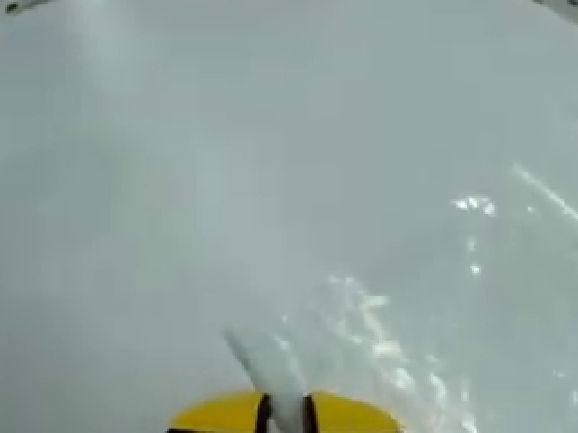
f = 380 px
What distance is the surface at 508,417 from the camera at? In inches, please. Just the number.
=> 4.7
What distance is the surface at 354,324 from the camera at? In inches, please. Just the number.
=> 5.9
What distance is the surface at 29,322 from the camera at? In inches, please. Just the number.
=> 5.5
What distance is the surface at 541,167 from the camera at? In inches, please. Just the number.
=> 9.0
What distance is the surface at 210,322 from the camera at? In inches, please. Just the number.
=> 5.9
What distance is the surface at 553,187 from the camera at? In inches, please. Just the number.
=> 8.4
